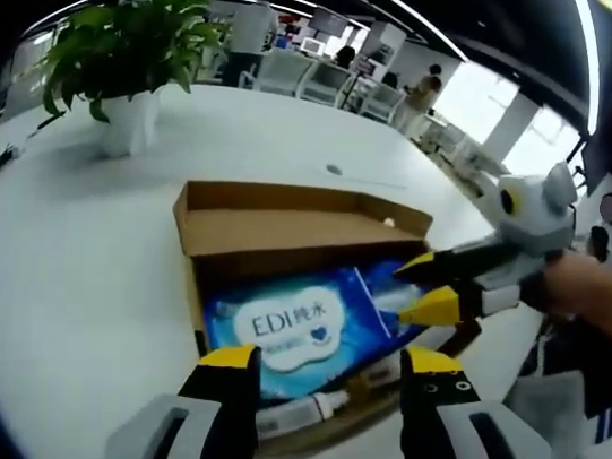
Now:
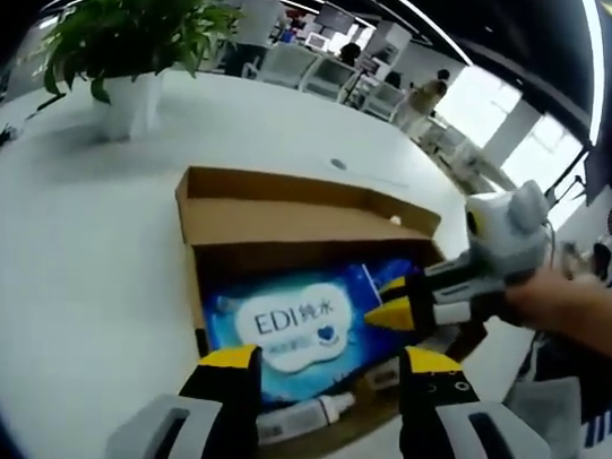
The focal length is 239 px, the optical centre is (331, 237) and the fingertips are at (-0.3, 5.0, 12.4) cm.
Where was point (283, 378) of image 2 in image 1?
[279, 376]
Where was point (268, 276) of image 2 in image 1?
[264, 281]
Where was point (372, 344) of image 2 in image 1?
[365, 343]
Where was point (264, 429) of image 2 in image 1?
[260, 424]
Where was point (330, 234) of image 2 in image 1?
[324, 239]
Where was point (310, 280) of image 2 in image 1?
[304, 284]
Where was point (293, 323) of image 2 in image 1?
[288, 325]
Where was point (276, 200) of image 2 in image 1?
[272, 209]
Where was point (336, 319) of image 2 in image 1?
[329, 320]
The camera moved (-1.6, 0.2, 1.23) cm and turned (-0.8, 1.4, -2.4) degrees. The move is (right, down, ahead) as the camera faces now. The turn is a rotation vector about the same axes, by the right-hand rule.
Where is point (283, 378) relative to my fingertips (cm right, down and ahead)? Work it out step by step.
In image 1: (279, 376)
Lens distortion: too large to triangulate
Depth ≈ 17.2 cm
Right of the camera ≈ -4.0 cm
Down from the camera ≈ 11.8 cm
Offset = (right, down, depth) - fingertips = (-4.0, 11.8, 17.2) - (-0.3, 5.0, 12.4) = (-3.7, 6.8, 4.8) cm
Between the fingers? no
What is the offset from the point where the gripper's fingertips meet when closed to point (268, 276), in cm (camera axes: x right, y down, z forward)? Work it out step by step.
In image 1: (264, 281)
Lens distortion: too large to triangulate
Depth ≈ 21.4 cm
Right of the camera ≈ -5.8 cm
Down from the camera ≈ 3.6 cm
Offset = (right, down, depth) - fingertips = (-5.8, 3.6, 21.4) - (-0.3, 5.0, 12.4) = (-5.5, -1.4, 9.0) cm
Between the fingers? no
